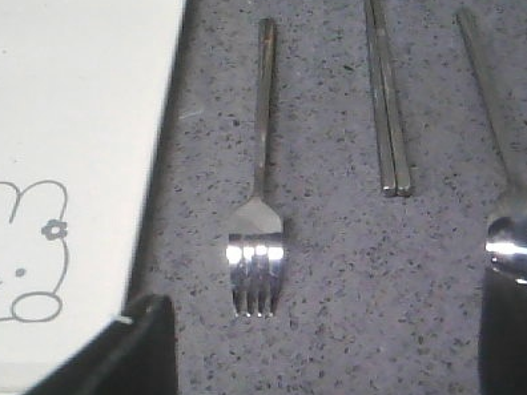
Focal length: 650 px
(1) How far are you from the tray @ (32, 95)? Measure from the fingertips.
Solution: 11.3 inches
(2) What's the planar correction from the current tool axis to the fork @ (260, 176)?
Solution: Left by 1.3 inches, then down by 1.9 inches
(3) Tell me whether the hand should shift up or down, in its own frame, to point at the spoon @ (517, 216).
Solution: Down
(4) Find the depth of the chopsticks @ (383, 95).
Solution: 13.8 inches
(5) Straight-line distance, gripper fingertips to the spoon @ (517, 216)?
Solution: 8.2 inches
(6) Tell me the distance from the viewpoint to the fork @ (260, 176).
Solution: 12.5 inches
